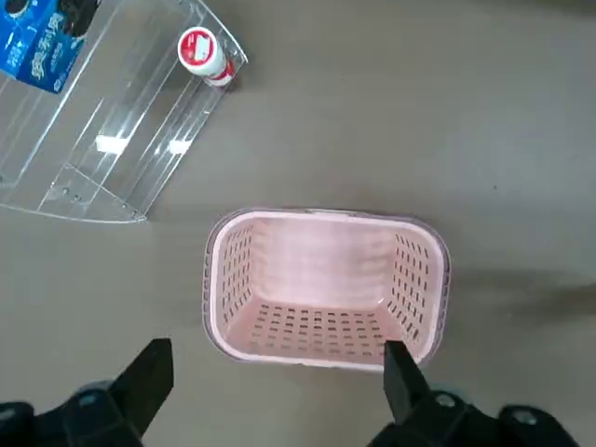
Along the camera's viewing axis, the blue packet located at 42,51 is 34.9 cm out.
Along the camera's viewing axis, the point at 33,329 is 65.0 cm out.
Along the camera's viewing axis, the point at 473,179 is 58.9 cm out.
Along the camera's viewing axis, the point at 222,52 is 48.0 cm out.
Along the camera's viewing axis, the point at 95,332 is 64.8 cm out.
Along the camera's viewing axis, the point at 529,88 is 56.7 cm out.
